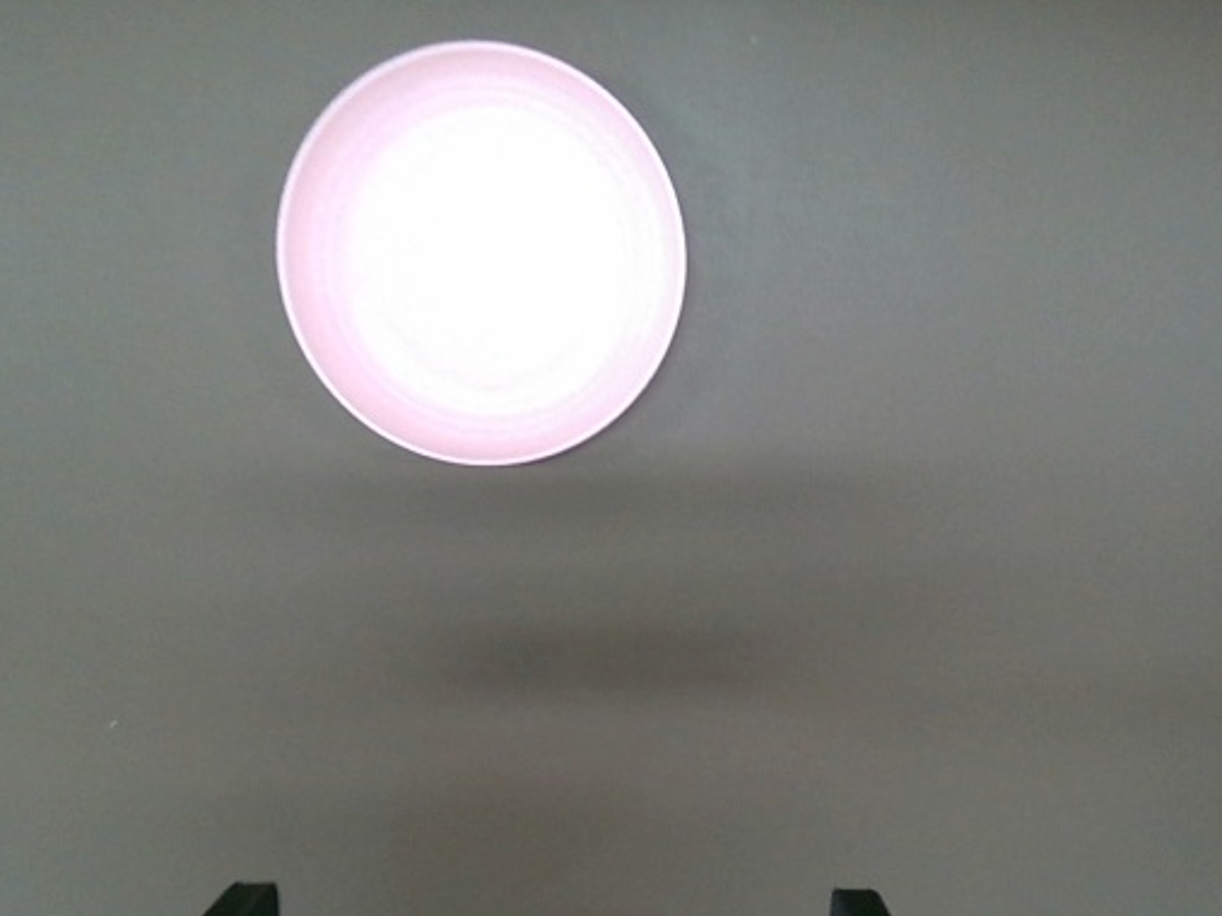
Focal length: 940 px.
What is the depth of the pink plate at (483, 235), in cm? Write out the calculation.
Real size: about 20.0 cm
Edge pixels: (480, 42), (480, 464)
Size in pixels = 464 - 42 = 422 px
Depth = focal length * real size / size in pixels = 940 * 20.0 / 422 = 44.5 cm
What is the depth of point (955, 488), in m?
0.505
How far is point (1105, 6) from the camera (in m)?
0.449
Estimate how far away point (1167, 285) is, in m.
0.480
